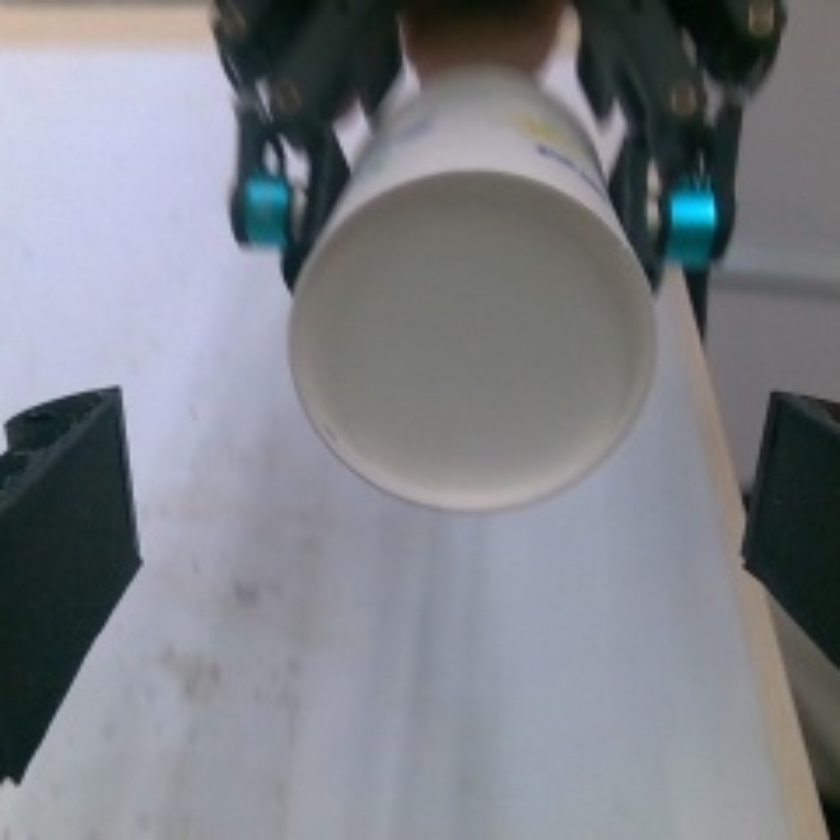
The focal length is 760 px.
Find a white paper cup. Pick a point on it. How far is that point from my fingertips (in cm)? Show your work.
Where the fingertips would meet: at (436, 470), depth: about 11.4 cm
White paper cup: at (470, 323), depth: about 10.9 cm
Forward = object depth - fingertip depth = 10.9 - 11.4 = -0.5 cm
Right of the fingertips: about 0.5 cm
Down from the fingertips: about -2.1 cm
Distance = sqrt(forward^2 + right^2 + down^2) = sqrt((-0.5)^2 + 0.5^2 + (-2.1)^2) = 2.2 cm
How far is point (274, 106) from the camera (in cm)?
16.0
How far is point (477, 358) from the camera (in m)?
0.111
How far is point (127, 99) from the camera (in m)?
0.461
